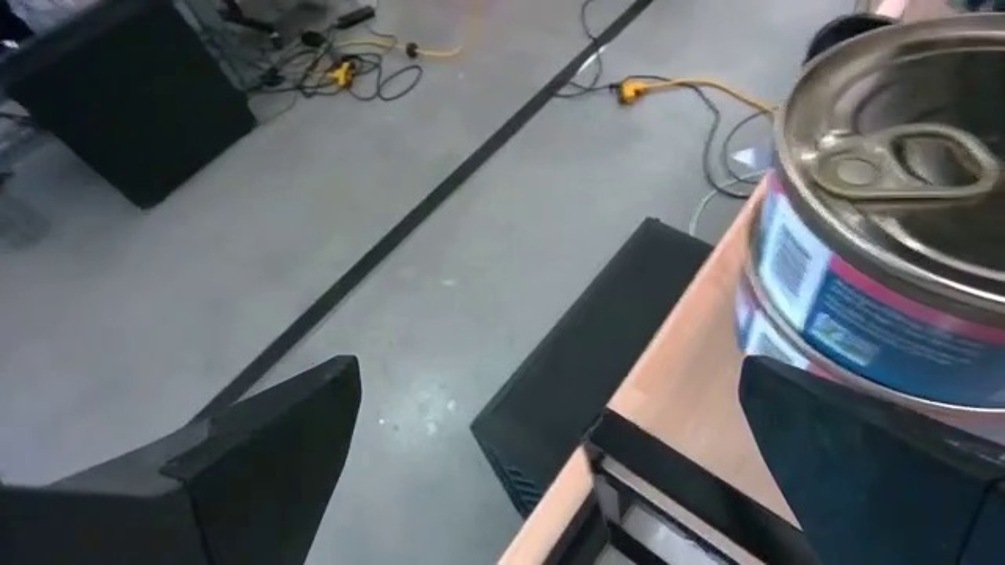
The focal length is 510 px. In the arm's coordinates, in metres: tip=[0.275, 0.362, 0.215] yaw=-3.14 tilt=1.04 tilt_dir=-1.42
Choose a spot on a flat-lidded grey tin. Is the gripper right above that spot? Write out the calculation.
Flat-lidded grey tin: at (881, 250)
Where the gripper would land: (580, 448)
Offset right in the image ~ 0.065 m
Offset up in the image ~ 0.011 m
Image right, in the arm's axes = (cos(yaw), sin(yaw)) = (cos(-3.14), sin(-3.14)) = (-1.000, -0.002)
Image up, in the arm's axes = (-sin(yaw), cos(yaw)) = (0.002, -1.000)
Move = offset right * image right + offset up * image up = 0.065 * (-1.000, -0.002) + 0.011 * (0.002, -1.000) = (-0.065, -0.011) m
New position = tip + move = (0.275, 0.362) + (-0.065, -0.011) = (0.210, 0.351) m
Distance to move = sqrt((-0.065)**2 + (-0.011)**2) = 0.066 m
Lined up (within 0.02 m)? 0.066 >= 0.02, so no
